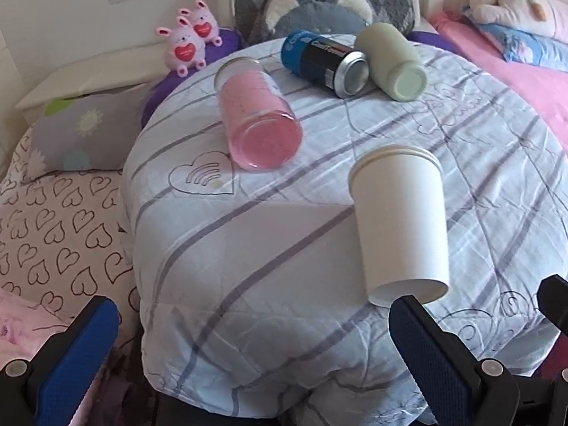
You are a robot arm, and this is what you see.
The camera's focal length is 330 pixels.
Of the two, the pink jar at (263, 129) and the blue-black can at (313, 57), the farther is the blue-black can.
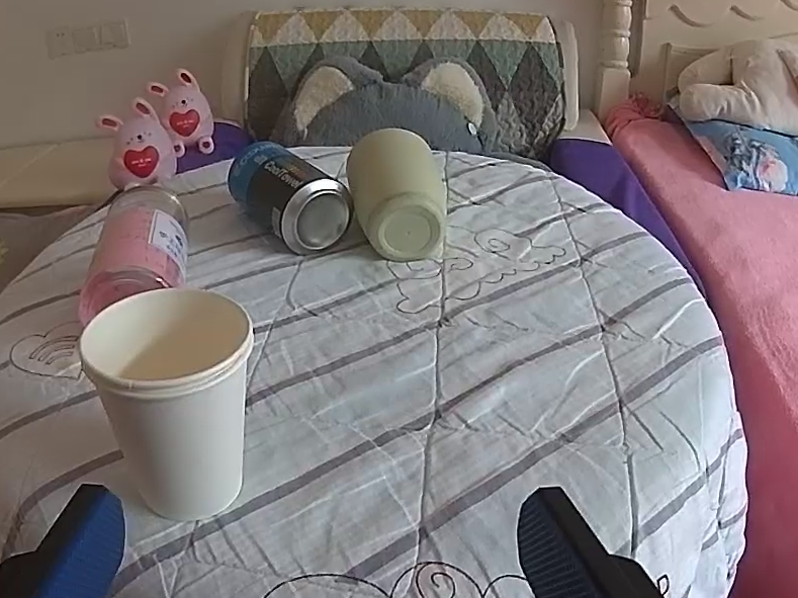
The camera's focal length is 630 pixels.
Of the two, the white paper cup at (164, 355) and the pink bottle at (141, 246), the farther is the pink bottle.
